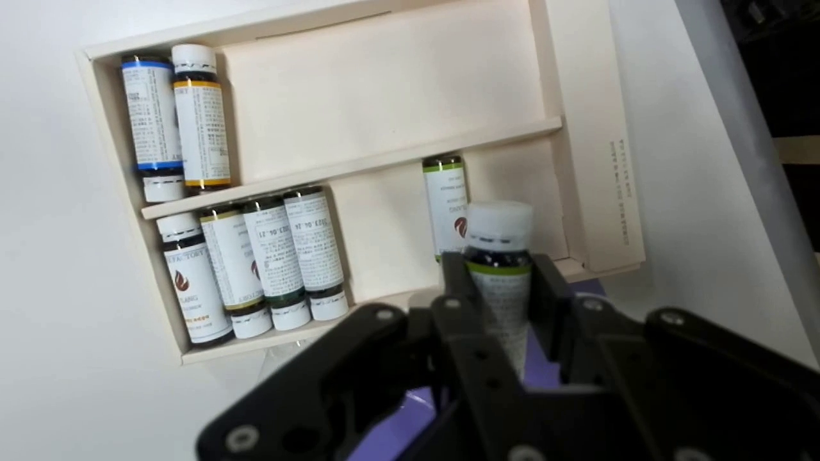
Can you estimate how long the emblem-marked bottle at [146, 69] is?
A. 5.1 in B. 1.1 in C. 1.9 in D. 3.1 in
D.
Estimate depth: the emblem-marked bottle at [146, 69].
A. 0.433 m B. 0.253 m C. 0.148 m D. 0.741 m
B.
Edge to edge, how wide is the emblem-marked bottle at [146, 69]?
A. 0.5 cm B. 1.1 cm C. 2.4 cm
C.
